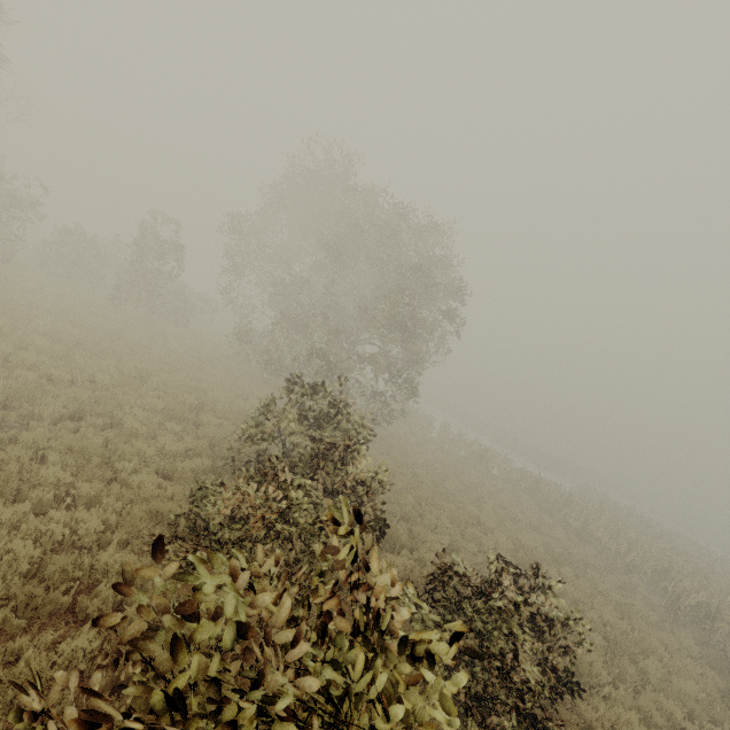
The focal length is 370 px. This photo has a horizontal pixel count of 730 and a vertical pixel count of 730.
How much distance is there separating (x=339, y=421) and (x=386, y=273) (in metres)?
11.3

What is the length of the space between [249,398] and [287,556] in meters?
11.4

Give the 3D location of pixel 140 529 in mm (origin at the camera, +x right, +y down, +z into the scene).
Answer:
(-3874, 2849, 6349)

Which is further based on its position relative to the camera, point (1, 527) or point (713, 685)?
point (713, 685)

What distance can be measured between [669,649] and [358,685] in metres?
15.2

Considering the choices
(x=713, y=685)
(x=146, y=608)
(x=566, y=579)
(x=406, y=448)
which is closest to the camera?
(x=146, y=608)

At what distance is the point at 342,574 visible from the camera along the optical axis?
8.59ft

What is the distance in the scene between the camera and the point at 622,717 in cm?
719

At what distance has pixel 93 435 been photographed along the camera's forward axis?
8378mm

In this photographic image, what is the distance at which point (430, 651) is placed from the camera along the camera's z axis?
7.16 ft

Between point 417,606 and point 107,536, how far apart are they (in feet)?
17.2

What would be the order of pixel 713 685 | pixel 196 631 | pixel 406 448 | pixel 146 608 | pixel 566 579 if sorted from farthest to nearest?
1. pixel 406 448
2. pixel 566 579
3. pixel 713 685
4. pixel 146 608
5. pixel 196 631

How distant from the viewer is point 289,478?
593 cm

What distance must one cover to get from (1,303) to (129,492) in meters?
12.7

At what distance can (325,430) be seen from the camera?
8.32 meters

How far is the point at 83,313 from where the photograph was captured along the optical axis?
17649mm

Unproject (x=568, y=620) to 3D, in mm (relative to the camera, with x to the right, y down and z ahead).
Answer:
(3230, 4046, 5813)

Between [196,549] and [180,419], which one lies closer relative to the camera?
[196,549]

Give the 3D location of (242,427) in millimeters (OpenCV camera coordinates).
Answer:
(-2733, 1404, 8228)

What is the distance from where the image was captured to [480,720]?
5556 millimetres

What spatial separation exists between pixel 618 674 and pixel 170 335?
23.3 meters

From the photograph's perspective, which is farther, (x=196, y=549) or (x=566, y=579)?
(x=566, y=579)
